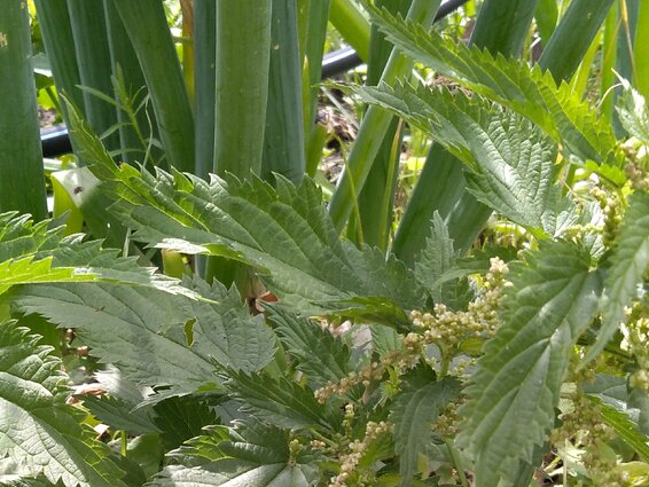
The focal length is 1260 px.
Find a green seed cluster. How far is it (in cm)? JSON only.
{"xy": [431, 337], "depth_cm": 41.2}
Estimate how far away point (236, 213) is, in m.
0.455
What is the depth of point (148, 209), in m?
0.453
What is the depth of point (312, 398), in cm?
46.4
